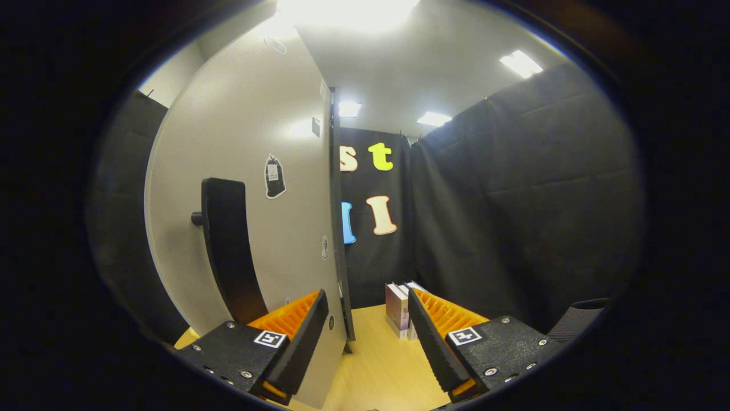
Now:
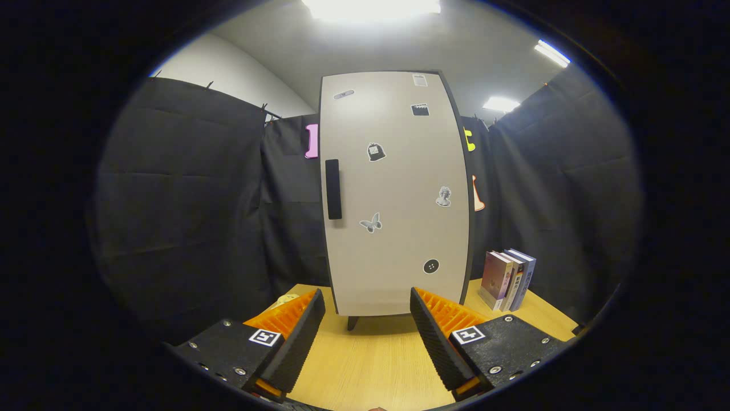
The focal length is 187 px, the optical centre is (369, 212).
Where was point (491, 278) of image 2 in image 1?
[392, 310]
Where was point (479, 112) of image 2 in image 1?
[406, 128]
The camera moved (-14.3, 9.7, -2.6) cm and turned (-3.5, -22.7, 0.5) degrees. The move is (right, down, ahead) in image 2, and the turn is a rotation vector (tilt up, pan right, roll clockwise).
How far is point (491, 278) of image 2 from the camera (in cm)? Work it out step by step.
Same point in image 1: (392, 310)
Lens distortion: too large to triangulate
Depth ≈ 53.9 cm
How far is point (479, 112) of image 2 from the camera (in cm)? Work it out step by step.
Same point in image 1: (406, 128)
Lens distortion: too large to triangulate
Depth ≈ 276.8 cm
